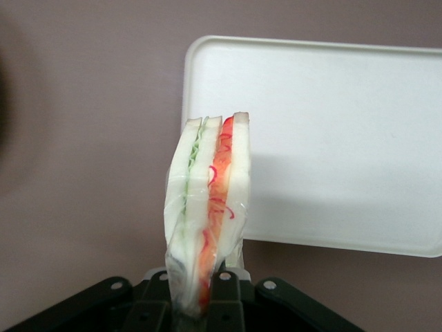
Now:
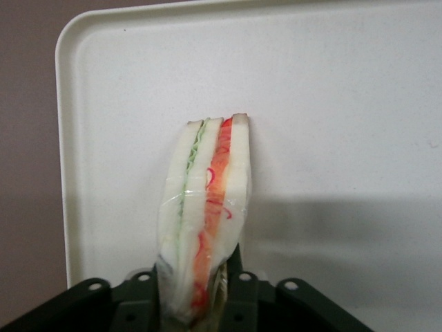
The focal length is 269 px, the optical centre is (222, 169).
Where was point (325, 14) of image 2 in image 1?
[348, 57]
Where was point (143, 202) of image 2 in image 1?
hidden
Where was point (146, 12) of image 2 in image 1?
[245, 41]
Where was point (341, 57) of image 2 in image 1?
[353, 83]
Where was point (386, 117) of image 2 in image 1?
[372, 119]
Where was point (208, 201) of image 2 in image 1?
moved
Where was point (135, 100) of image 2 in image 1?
[232, 92]
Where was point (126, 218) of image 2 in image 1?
hidden
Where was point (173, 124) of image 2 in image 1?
[253, 109]
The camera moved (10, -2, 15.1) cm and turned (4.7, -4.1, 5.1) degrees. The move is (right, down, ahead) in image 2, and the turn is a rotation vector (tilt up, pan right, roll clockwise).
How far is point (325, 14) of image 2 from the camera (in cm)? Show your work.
Same point in image 1: (348, 57)
Lens distortion: small
Without the rotation = (348, 57) rotated by (-4.7, 4.1, -5.1) degrees = (358, 67)
Shift in y = 67 - 14 = 53 px
Pixels from centre = 67 - 169 = -102 px
Depth = (focal length × move down - pixels from centre × move ahead) / shift = (269 × (-2) - (-102) × 15.1) / 53 = (-538 - (-1540.2)) / 53 = 1002.2 / 53 = 18.9 cm
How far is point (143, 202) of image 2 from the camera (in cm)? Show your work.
Same point in image 1: hidden, so can't triangulate
Depth by eye ≈ 21.8 cm
